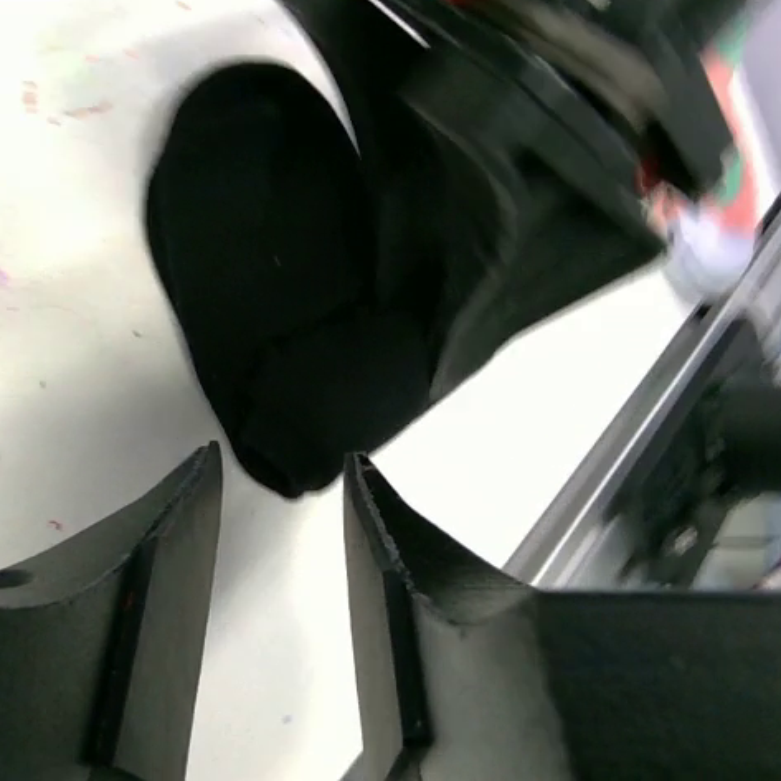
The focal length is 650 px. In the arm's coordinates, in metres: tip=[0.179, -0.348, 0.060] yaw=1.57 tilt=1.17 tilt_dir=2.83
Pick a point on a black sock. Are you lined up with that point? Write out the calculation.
Black sock: at (278, 286)
Going straight down, the gripper lands at: (188, 474)
Offset right in the image: about 0.020 m
Offset up in the image: about 0.057 m
Image right, in the arm's axes = (cos(yaw), sin(yaw)) = (cos(1.57), sin(1.57)) = (0.001, 1.000)
Image up, in the arm's axes = (-sin(yaw), cos(yaw)) = (-1.000, 0.001)
Move = offset right * image right + offset up * image up = 0.020 * (0.001, 1.000) + 0.057 * (-1.000, 0.001) = (-0.057, 0.020) m
New position = tip + move = (0.179, -0.348) + (-0.057, 0.020) = (0.122, -0.328) m
Length of the move = sqrt((-0.057)^2 + 0.020^2) = 0.060 m
Lined up (within 0.02 m)? 0.060 >= 0.02, so no
